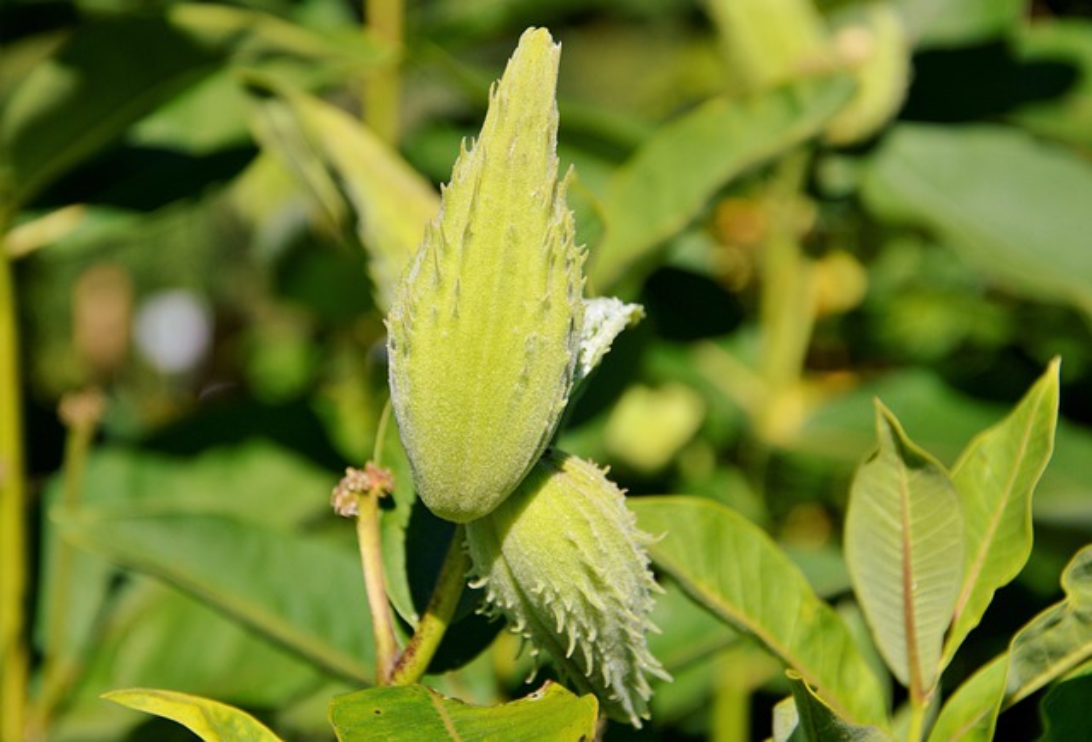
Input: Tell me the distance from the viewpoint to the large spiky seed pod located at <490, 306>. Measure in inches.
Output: Around 14.8in.
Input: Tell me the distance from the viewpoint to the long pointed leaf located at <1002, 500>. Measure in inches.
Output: Around 16.8in.
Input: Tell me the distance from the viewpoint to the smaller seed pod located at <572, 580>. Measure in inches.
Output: Around 15.3in.
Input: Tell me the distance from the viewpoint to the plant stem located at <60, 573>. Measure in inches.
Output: Around 24.0in.
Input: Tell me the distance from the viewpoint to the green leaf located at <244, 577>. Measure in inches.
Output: Around 21.2in.
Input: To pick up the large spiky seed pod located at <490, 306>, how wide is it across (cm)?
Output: Something like 3.1cm.
